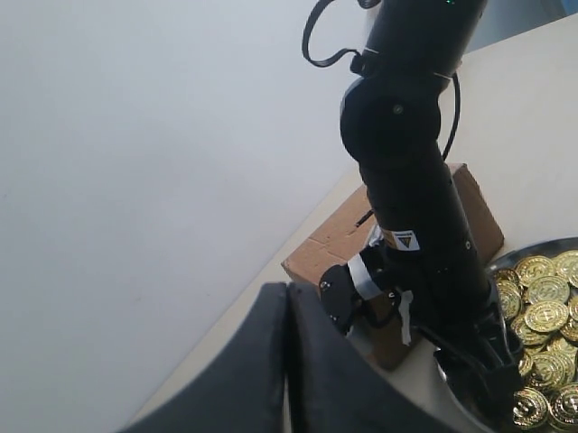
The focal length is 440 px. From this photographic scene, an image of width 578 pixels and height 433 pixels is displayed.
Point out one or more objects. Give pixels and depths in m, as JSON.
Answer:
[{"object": "box", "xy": [334, 238], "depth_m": 0.502}]

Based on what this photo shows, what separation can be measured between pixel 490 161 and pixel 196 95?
47.3 centimetres

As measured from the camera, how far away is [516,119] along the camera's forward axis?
68.3 cm

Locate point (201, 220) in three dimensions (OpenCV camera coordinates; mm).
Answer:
(-146, 41, 754)

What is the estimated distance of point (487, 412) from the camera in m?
0.344

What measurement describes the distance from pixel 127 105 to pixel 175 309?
1.091ft

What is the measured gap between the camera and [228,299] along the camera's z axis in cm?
77.9

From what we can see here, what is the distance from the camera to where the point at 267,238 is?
2.716ft

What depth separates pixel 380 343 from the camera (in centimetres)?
43.3

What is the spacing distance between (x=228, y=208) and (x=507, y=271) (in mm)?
471

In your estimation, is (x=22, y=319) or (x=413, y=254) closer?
(x=413, y=254)

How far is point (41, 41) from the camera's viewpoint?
2.043 ft

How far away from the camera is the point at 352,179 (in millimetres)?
884

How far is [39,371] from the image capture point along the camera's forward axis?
0.616 metres

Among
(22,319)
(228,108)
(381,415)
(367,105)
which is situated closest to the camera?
(381,415)

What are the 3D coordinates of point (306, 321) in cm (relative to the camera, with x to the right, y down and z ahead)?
(0.4, 2.6, 9.3)

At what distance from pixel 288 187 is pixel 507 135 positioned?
15.08 inches

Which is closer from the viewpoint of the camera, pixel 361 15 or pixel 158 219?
pixel 158 219
